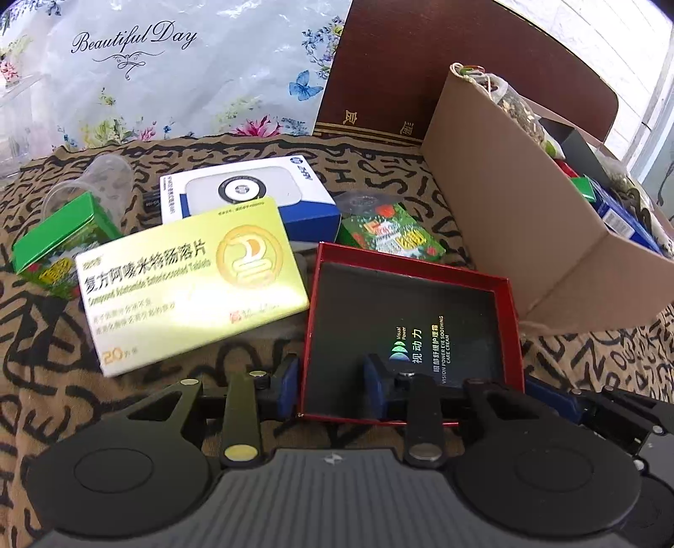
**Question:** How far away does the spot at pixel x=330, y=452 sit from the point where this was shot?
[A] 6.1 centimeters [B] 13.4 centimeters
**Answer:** [A]

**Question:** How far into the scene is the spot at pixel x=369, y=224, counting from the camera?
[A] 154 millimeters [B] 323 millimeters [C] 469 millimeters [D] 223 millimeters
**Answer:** [D]

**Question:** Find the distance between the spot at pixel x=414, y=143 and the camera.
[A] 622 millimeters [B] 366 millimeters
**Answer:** [B]

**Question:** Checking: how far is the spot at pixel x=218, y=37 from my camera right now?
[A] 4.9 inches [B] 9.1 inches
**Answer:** [B]

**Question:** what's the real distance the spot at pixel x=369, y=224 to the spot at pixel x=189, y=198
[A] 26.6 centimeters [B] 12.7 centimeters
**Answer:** [B]

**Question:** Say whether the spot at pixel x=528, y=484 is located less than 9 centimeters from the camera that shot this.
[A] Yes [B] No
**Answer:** [A]

